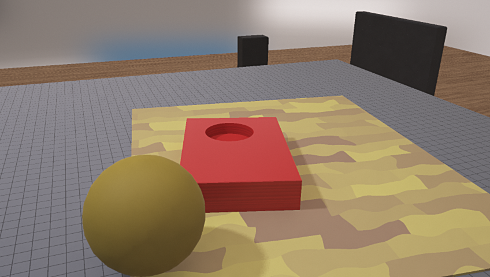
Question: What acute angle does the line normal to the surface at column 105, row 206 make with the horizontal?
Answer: about 39 degrees

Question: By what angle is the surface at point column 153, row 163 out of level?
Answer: about 10 degrees

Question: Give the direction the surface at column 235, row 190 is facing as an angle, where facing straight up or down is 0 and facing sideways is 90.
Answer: about 90 degrees

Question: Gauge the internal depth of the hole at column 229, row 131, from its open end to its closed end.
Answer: about 0.011 metres

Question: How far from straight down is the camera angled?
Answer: about 67 degrees

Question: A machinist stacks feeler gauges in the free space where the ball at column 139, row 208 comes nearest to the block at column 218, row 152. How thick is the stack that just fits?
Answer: about 0.020 metres

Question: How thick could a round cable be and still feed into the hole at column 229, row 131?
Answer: about 0.043 metres

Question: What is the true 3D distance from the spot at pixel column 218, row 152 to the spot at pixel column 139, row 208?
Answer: about 0.134 metres

